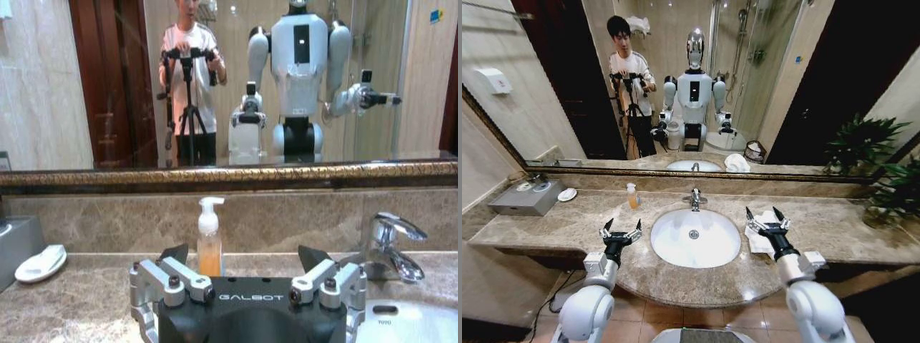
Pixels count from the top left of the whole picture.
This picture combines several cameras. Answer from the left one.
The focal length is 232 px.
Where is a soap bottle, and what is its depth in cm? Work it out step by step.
Pixel: (207, 240)
Edge pixels: (199, 236), (220, 236)
Span in the image = 220 − 199 = 21 px
Actual span ≈ 4.3 cm
Depth = focal length × actual span / span in the image = 232 × 4.3 / 21 = 47.5 cm
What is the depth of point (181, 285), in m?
0.119
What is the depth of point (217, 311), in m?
0.111
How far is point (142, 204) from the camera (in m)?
0.595
